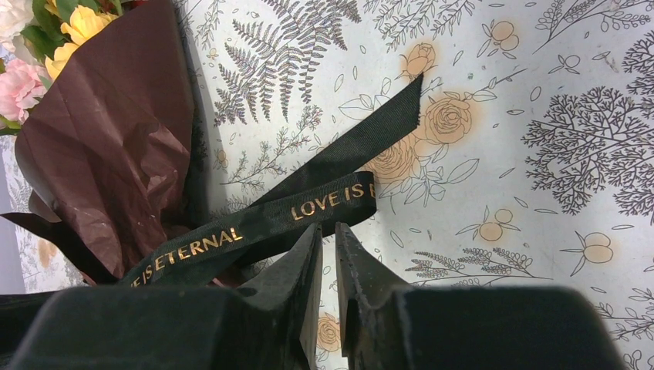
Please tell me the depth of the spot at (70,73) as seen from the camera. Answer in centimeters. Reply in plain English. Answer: The spot at (70,73) sits 24.8 cm from the camera.
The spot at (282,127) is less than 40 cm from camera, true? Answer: yep
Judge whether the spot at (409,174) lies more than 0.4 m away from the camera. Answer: nope
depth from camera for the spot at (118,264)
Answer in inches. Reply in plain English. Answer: The spot at (118,264) lies at roughly 10.1 in from the camera.
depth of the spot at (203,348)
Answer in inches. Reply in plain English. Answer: In camera coordinates, the spot at (203,348) has a depth of 1.3 in.
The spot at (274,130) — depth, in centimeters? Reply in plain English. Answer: The spot at (274,130) is at a depth of 25.9 cm.
